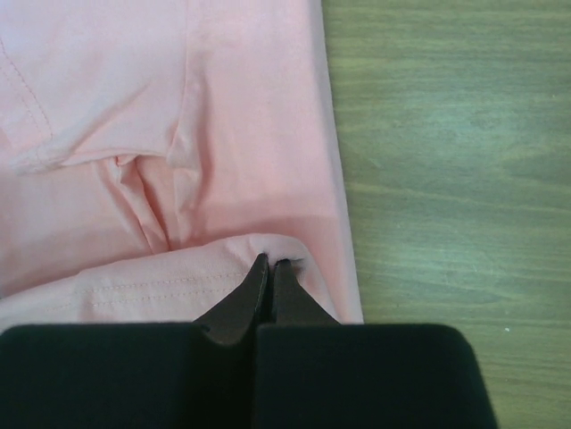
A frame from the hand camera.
The depth of the spot at pixel 529,304 is 19 centimeters.
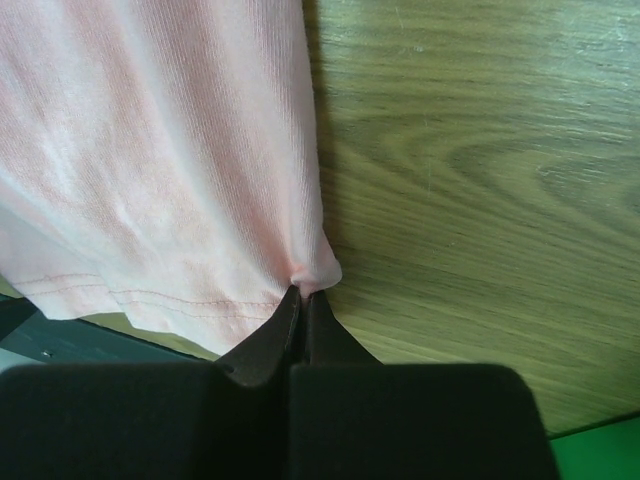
The depth of the spot at pixel 119,57 is 10 centimeters.
